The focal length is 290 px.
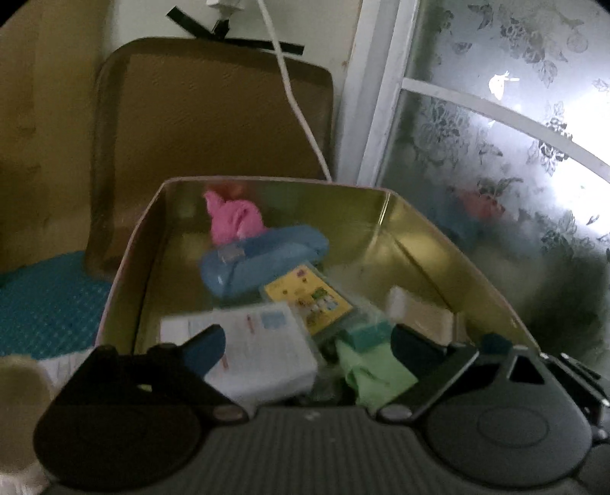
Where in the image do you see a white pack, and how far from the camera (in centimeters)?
[263,350], 15.1 centimeters

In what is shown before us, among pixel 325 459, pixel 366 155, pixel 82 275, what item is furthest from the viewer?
pixel 366 155

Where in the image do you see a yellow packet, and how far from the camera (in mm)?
(309, 297), 223 mm

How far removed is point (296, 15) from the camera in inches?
11.86

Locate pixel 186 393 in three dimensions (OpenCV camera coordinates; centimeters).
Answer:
(-3.2, 3.5, 6.3)

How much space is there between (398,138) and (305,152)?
0.16m

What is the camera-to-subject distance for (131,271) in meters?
0.18

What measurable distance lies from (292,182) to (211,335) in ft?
0.80

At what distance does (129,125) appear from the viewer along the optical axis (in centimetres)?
25.4

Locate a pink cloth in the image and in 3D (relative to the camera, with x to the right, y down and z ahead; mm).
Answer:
(233, 221), at (-77, -37, 273)

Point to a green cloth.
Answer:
[374, 377]

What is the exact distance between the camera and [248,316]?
0.17m

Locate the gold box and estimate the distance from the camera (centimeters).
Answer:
[385,225], 37.7 centimeters

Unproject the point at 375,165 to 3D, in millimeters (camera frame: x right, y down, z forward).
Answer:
(114, -166, 475)

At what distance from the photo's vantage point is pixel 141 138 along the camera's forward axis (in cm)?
27.1

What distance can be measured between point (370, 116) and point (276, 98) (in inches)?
7.36

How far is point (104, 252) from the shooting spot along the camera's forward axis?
275 millimetres

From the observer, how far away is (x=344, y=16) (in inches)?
13.26

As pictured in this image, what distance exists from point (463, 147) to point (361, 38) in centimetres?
24.6

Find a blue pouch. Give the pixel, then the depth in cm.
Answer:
[263, 263], 24.6 cm

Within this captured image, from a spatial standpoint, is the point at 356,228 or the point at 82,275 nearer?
the point at 82,275

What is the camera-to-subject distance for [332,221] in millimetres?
364

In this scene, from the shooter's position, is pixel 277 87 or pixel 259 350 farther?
pixel 277 87
